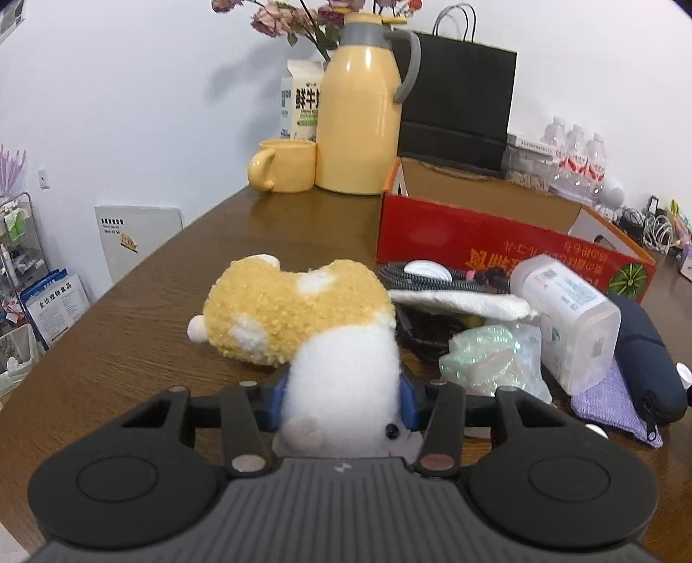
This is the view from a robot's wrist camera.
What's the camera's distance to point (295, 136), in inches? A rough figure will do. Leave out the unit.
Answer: 21
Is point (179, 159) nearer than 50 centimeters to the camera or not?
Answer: no
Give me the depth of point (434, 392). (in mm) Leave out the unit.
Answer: 99
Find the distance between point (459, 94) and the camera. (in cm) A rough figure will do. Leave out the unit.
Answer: 52
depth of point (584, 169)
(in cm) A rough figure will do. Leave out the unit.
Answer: 57
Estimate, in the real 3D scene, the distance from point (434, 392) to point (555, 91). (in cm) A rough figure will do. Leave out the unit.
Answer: 82
